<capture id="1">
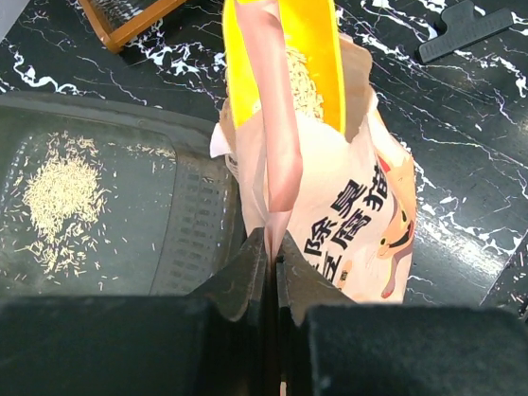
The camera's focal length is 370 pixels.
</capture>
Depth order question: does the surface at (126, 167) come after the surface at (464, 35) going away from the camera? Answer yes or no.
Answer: yes
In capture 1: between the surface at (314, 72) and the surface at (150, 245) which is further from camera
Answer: The surface at (150, 245) is the farther one.
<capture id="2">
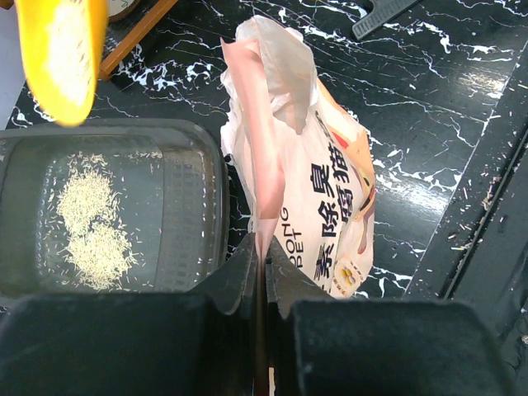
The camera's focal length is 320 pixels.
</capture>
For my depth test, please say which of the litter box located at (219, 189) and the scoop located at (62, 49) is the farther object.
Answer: The more distant is the litter box.
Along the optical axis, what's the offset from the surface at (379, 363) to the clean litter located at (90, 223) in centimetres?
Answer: Around 45.2cm, I think.
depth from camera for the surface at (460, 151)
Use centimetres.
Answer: Maybe 36.2cm.
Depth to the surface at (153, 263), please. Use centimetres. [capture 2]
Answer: Estimated at 44.8cm.
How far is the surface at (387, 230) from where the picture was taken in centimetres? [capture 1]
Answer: The surface at (387, 230) sits about 25.2cm away.
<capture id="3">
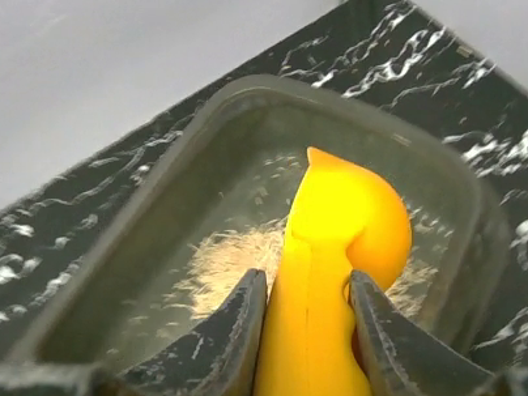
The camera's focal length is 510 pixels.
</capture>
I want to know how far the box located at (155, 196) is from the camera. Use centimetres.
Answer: About 40.1cm from the camera.
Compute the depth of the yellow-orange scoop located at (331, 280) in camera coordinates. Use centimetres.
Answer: The yellow-orange scoop located at (331, 280) sits about 13.2cm away.
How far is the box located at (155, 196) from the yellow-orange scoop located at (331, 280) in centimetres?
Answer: It's about 28.8cm.
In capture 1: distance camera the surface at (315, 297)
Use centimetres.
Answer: The camera is 8.2cm from the surface at (315, 297).
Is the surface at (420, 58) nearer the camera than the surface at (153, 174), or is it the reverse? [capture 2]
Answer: That's the surface at (420, 58).
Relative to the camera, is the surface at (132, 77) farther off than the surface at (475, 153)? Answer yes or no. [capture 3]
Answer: yes
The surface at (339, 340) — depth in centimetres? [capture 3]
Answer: Its depth is about 10.6cm.
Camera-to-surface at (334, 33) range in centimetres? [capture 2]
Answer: Estimated at 41.5cm.
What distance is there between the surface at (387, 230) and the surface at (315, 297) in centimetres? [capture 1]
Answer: Roughly 18.6cm.
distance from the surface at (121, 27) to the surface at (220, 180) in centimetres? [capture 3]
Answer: Approximately 19.7cm.
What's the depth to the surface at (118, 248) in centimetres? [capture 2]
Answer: The surface at (118, 248) sits about 46.7cm away.
